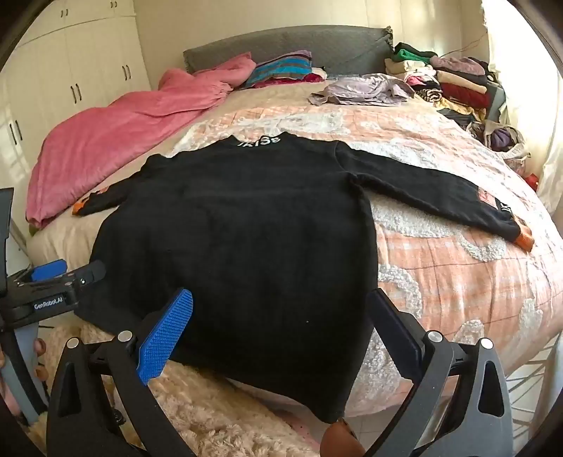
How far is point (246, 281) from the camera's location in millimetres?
212

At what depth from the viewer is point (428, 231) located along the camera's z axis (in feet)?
0.720

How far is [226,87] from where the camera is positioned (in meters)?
1.346

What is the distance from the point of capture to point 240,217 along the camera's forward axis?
268 mm

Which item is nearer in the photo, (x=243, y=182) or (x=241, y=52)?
(x=243, y=182)

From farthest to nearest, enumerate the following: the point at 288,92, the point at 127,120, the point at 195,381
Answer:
the point at 288,92 → the point at 127,120 → the point at 195,381

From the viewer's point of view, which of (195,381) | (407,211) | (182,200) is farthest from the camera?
(182,200)

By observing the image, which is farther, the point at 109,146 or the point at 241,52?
the point at 241,52

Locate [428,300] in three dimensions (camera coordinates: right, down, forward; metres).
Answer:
(0.152, 0.072, 0.175)

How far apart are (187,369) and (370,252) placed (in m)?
0.253

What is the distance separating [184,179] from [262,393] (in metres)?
0.373

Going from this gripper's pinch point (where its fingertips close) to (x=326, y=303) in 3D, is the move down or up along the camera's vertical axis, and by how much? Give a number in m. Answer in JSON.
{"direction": "down", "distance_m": 0.030}

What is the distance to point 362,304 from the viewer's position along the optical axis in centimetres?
17.7

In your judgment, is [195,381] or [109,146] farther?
[109,146]

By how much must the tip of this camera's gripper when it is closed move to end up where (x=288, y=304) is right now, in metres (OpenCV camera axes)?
(0.007, 0.033, 0.065)

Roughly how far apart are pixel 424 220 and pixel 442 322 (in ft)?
0.428

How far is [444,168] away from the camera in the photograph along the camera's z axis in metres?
0.316

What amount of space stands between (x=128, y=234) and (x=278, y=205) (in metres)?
0.227

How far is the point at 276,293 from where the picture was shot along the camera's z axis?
20.2 cm

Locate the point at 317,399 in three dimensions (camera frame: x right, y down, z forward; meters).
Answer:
(0.035, 0.156, 0.153)

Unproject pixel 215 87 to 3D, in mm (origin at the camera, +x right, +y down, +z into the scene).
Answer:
(-429, -948, 1152)

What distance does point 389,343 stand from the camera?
3.07 inches

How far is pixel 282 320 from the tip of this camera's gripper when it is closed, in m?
0.076

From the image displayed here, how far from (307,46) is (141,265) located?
2.213 meters

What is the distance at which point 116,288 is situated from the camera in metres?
0.235

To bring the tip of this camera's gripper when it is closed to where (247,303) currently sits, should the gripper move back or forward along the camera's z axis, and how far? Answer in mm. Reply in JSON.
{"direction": "forward", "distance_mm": 71}
